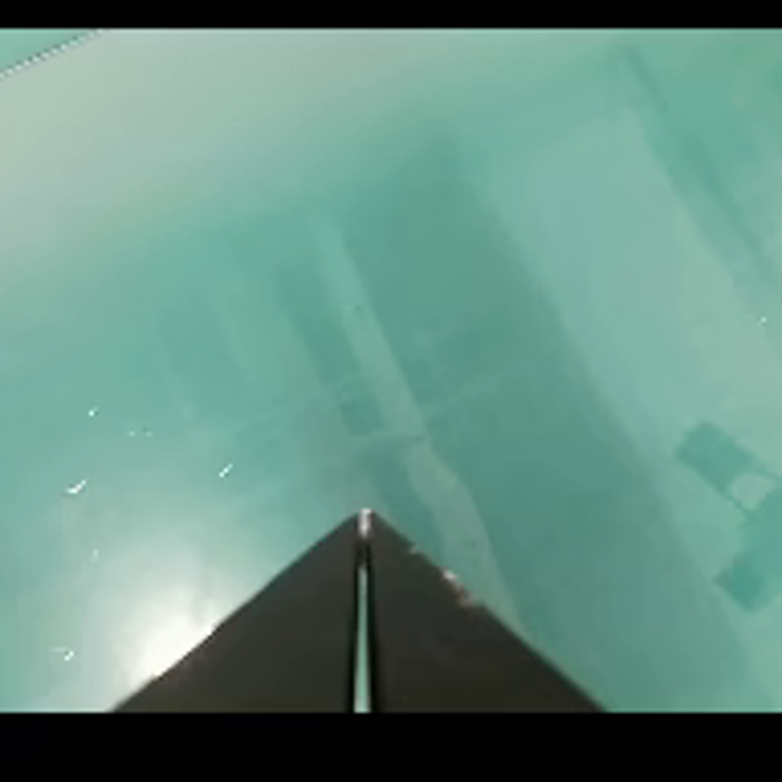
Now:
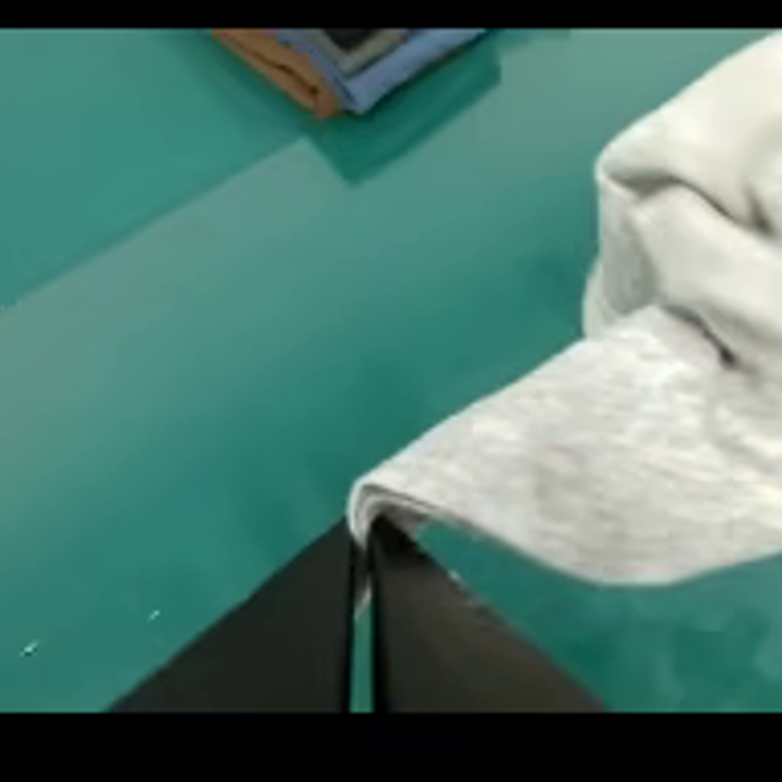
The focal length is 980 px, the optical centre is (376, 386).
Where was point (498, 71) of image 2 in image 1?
out of view
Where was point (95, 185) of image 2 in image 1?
out of view
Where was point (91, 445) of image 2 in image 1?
[158, 251]
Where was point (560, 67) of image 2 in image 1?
out of view
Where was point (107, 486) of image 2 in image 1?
[174, 305]
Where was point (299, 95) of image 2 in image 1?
out of view
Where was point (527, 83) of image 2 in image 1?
out of view
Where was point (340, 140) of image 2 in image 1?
out of view
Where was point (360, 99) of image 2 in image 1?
out of view
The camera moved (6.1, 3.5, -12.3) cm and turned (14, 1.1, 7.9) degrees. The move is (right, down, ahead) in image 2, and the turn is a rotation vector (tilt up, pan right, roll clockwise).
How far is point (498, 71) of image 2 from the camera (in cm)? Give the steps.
In image 1: out of view, so can't triangulate
Depth ≈ 79.5 cm
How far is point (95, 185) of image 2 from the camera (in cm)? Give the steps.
In image 1: out of view, so can't triangulate
Depth ≈ 76.6 cm
